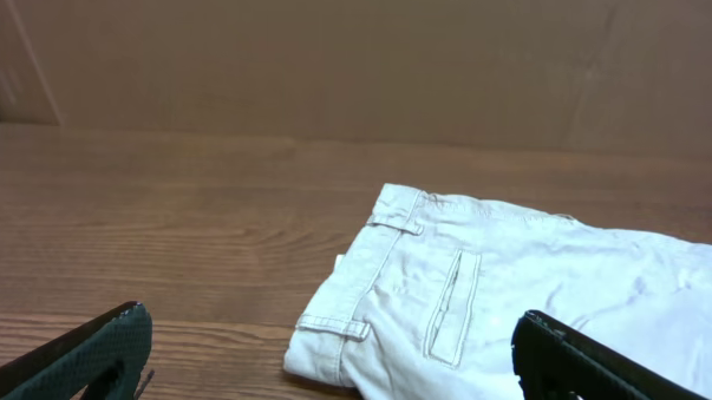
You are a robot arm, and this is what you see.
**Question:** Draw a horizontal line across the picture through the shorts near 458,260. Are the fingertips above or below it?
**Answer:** below

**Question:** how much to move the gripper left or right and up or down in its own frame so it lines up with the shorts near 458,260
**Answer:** 10.5 cm right, then 12.6 cm down

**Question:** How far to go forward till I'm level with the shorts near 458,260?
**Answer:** roughly 19.6 cm

